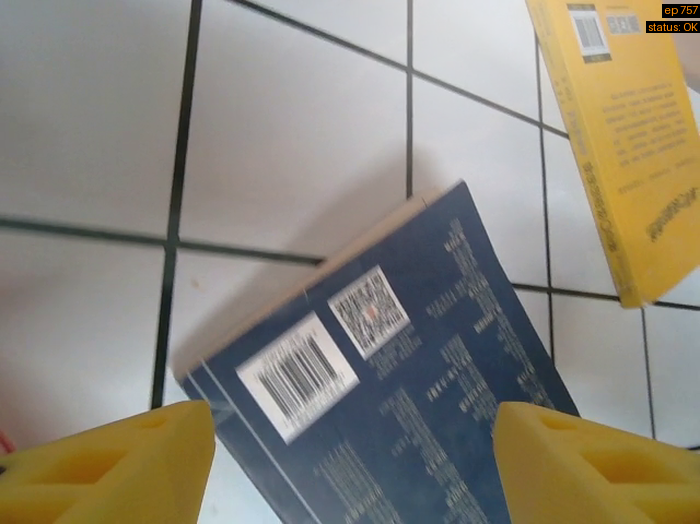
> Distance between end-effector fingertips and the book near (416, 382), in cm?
7.8
